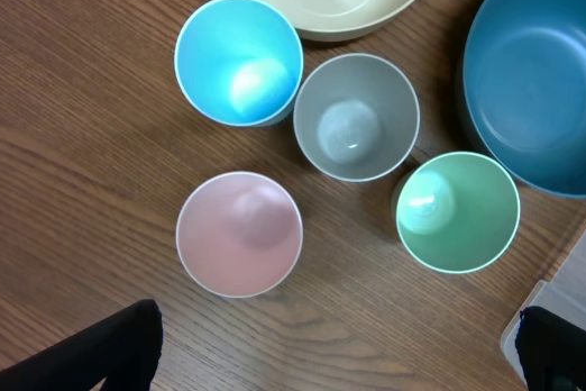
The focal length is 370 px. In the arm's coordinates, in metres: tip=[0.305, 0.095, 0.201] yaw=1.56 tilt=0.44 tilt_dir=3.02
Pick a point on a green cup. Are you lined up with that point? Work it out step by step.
Green cup: at (455, 201)
Where the gripper would land: (328, 224)
Error right in the picture ≈ 0.105 m
Error up in the picture ≈ 0.021 m
Picture right, in the arm's axes = (cos(yaw), sin(yaw)) = (cos(1.56), sin(1.56)) = (0.011, 1.000)
Picture up, in the arm's axes = (-sin(yaw), cos(yaw)) = (-1.000, 0.011)
Move = error right × picture right + error up × picture up = 0.105 × (0.011, 1.000) + 0.021 × (-1.000, 0.011) = (-0.020, 0.105) m
Target = tip + move = (0.305, 0.095) + (-0.020, 0.105) = (0.285, 0.200) m
Distance to move = √((-0.020)² + 0.105²) = 0.107 m
Lined up (within 0.02 m)? 0.107 ≥ 0.02, so no
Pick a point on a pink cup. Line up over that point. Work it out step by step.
Pink cup: at (240, 233)
Where the gripper would land: (328, 224)
Error right in the picture ≈ -0.071 m
Error up in the picture ≈ -0.006 m
Picture right, in the arm's axes = (cos(yaw), sin(yaw)) = (cos(1.56), sin(1.56)) = (0.011, 1.000)
Picture up, in the arm's axes = (-sin(yaw), cos(yaw)) = (-1.000, 0.011)
Move = error right × picture right + error up × picture up = -0.071 × (0.011, 1.000) + (-0.006) × (-1.000, 0.011) = (0.005, -0.071) m
Target = tip + move = (0.305, 0.095) + (0.005, -0.071) = (0.310, 0.024) m
Distance to move = √(0.005² + (-0.071)²) = 0.071 m
Already lined up (within 0.02 m)? 0.071 ≥ 0.02, so no
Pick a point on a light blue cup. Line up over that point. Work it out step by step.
Light blue cup: at (237, 53)
Where the gripper would land: (328, 224)
Error right in the picture ≈ -0.071 m
Error up in the picture ≈ 0.134 m
Picture right, in the arm's axes = (cos(yaw), sin(yaw)) = (cos(1.56), sin(1.56)) = (0.011, 1.000)
Picture up, in the arm's axes = (-sin(yaw), cos(yaw)) = (-1.000, 0.011)
Move = error right × picture right + error up × picture up = -0.071 × (0.011, 1.000) + 0.134 × (-1.000, 0.011) = (-0.135, -0.070) m
Target = tip + move = (0.305, 0.095) + (-0.135, -0.070) = (0.170, 0.025) m
Distance to move = √((-0.135)² + (-0.070)²) = 0.152 m
Already lined up (within 0.02 m)? 0.152 ≥ 0.02, so no
